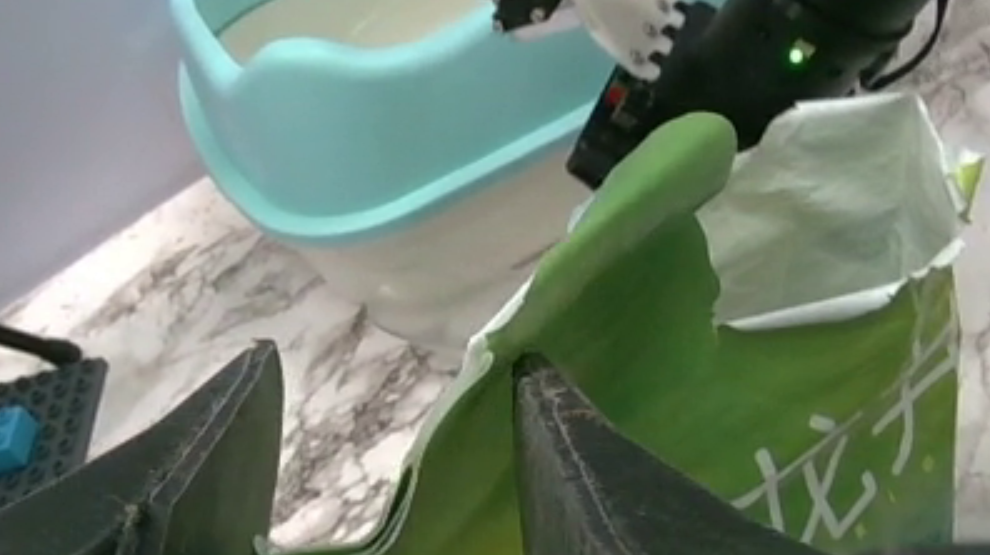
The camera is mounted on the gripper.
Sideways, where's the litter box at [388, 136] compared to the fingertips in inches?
Left by 0.7 inches
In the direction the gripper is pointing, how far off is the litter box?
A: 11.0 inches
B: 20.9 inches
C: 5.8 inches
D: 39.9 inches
A: 11.0 inches
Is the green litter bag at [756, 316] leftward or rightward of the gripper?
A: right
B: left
A: right
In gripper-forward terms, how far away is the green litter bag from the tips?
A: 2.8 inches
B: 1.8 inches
B: 1.8 inches
